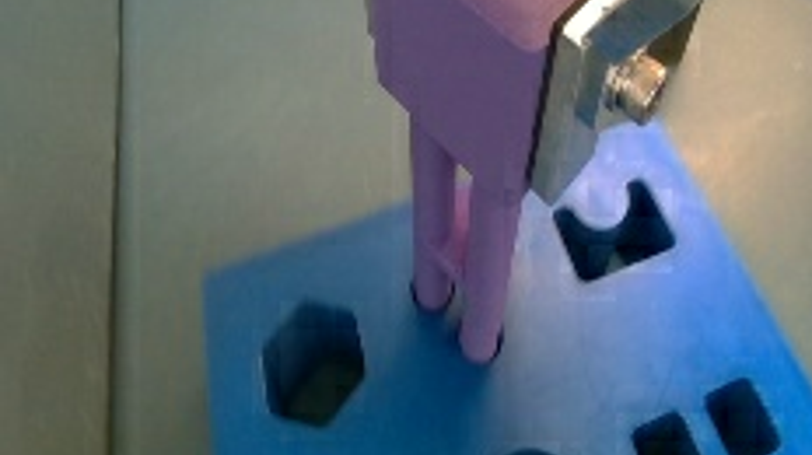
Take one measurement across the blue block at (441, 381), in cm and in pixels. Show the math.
Physical size ≈ 23.4 cm
Edge pixels: (211, 381), (803, 381)
Size in pixels = 803 - 211 = 592 px
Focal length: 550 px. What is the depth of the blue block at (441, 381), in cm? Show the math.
Distance = focal length × physical size / size in pixels = 550 × 23.4 / 592 = 21.7 cm
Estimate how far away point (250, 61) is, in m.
0.37
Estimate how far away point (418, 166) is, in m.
0.18
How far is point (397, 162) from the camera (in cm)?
32.9
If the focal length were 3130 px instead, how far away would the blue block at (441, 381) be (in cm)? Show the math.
Distance = focal length × physical size / size in pixels = 3130 × 23.4 / 592 = 123.7 cm
